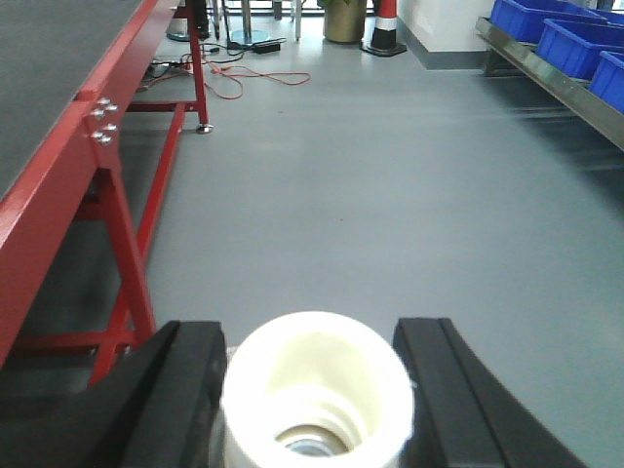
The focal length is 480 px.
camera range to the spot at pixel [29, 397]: 1.26 metres
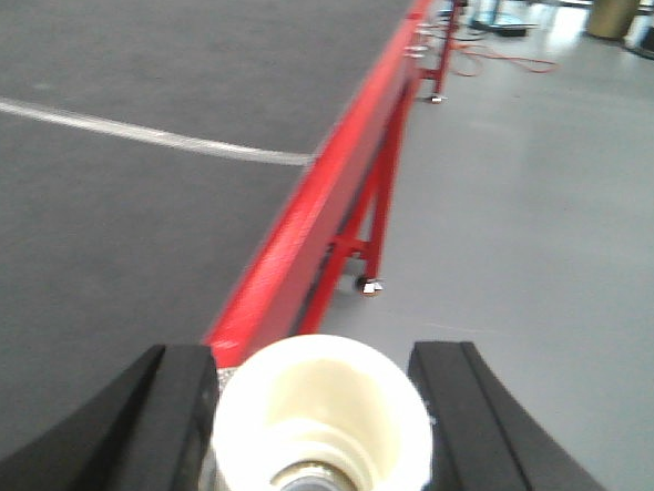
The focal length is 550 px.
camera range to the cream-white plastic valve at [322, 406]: 0.11 metres
